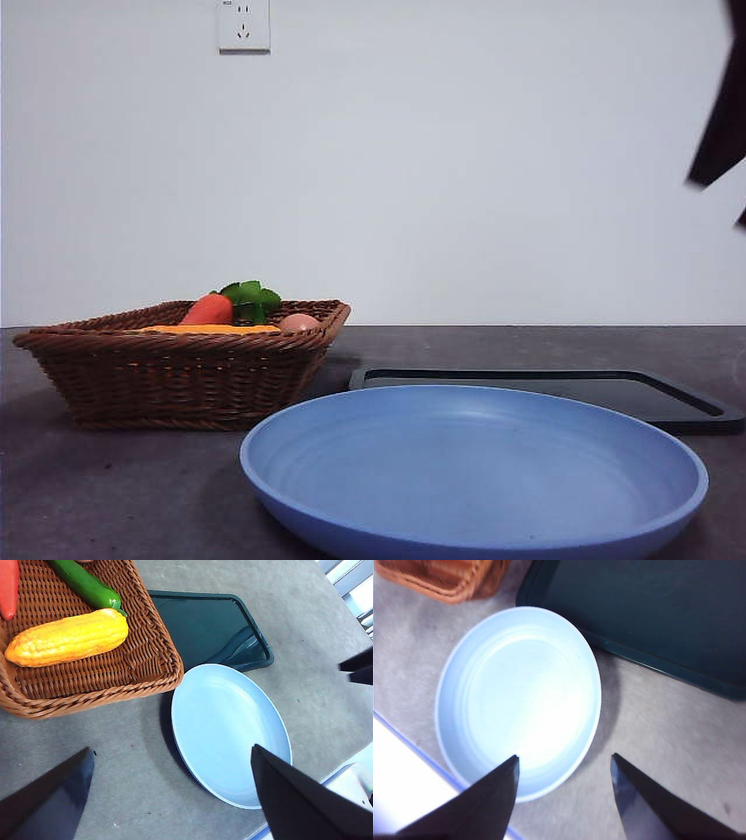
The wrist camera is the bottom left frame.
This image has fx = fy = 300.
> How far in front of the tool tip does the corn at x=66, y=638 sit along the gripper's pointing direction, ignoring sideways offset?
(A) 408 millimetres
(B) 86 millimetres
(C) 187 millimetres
C
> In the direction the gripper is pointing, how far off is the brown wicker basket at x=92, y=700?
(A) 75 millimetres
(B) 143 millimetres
B
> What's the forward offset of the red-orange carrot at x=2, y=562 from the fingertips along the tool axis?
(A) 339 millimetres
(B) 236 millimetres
B
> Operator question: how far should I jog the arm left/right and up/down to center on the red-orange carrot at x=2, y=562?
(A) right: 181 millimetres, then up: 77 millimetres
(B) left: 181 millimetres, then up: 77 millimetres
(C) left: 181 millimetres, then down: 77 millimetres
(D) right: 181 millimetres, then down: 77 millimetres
B
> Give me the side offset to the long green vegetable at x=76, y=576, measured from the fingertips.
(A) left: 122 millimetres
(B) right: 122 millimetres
A
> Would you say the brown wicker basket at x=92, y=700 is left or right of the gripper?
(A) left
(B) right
A
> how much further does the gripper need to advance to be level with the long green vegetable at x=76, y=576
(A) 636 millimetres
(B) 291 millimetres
B
